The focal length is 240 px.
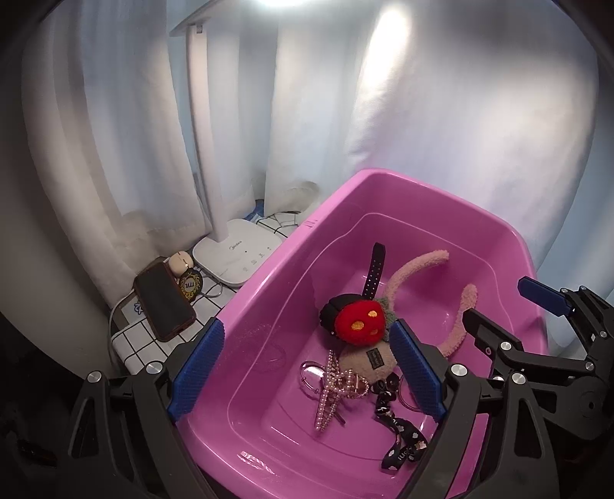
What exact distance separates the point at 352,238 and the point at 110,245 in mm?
363

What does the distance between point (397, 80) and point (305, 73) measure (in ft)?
0.527

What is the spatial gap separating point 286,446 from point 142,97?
46.8cm

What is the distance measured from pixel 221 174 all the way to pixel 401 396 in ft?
1.438

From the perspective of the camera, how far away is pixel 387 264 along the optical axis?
0.360 m

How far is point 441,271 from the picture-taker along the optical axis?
31.7cm

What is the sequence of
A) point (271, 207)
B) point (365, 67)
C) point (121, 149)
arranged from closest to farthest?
1. point (365, 67)
2. point (121, 149)
3. point (271, 207)

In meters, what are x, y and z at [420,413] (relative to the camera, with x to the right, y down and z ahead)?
(0.148, 0.207, 0.233)

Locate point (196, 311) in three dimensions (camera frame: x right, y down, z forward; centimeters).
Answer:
(-17.6, 8.6, 33.6)

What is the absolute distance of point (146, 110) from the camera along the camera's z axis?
0.687 feet

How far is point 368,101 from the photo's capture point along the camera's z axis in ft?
0.707

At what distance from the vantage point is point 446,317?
13.30 inches

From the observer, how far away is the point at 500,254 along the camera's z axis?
0.239m

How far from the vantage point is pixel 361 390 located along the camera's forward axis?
0.227m

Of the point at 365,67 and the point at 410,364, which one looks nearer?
the point at 410,364

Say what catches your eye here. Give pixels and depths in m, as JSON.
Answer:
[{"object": "pearl clip", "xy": [334, 388], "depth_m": 0.233}, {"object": "pink tub", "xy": [276, 269], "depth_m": 0.162}]

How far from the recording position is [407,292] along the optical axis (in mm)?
367

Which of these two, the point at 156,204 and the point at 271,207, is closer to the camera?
the point at 156,204
